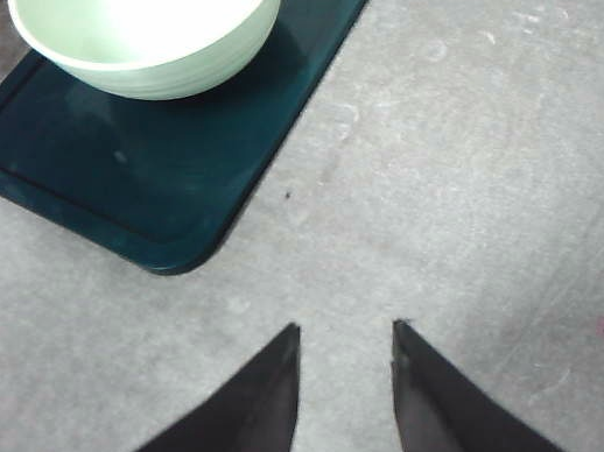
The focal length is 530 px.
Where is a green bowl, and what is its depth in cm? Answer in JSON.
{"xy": [149, 16], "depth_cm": 30.1}
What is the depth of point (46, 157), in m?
0.28
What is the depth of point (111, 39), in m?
0.29
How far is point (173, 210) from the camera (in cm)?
26.1
